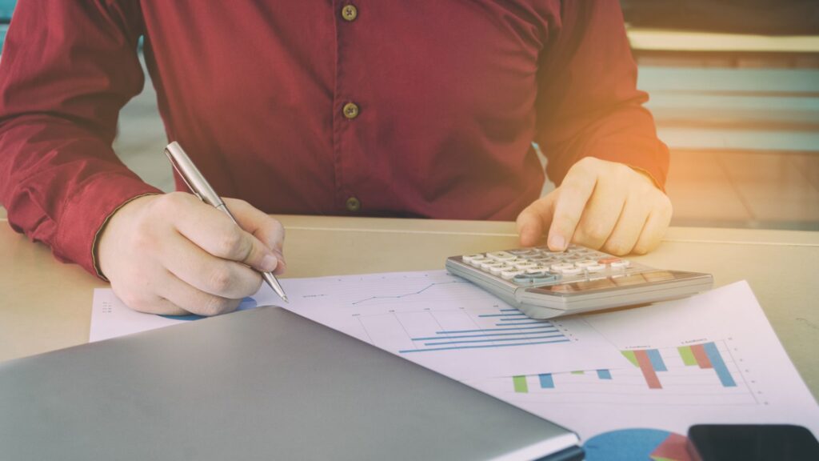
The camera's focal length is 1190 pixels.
Prompt: How long is the pen clip seen at (181, 174) in reality in centimeters? Round it. Digits only.
Response: 4

Prompt: Not the length, the width: how wide is the silver pen seen at (207, 197) in centimeters? Round it. Digits only.
Response: 1

Prompt: I'd like the distance from the camera to the silver pen seen at (207, 197). (Unit: centimeters) Round it. Digits only.
Response: 69

Prompt: Find the distance between the white calculator seen at (572, 280) and the camera. (Unit: centimeters) Round it. Digits only.
Response: 66

